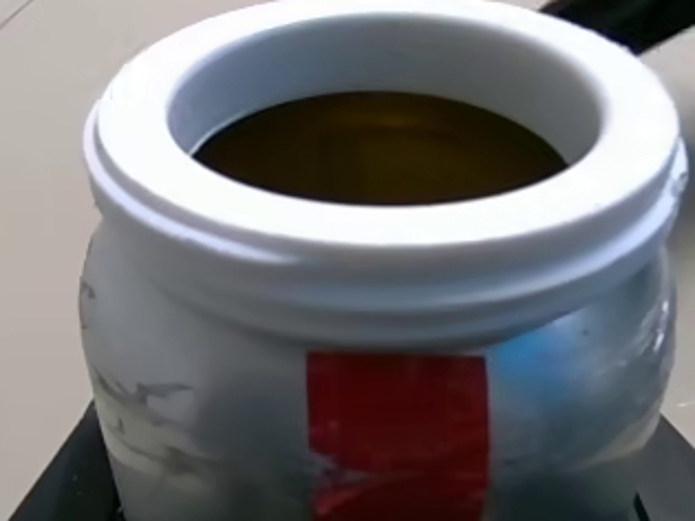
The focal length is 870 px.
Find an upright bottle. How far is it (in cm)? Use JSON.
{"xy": [376, 458], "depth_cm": 6.5}
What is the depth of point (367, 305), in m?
0.060
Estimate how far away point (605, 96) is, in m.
0.073
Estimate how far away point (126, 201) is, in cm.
6.6
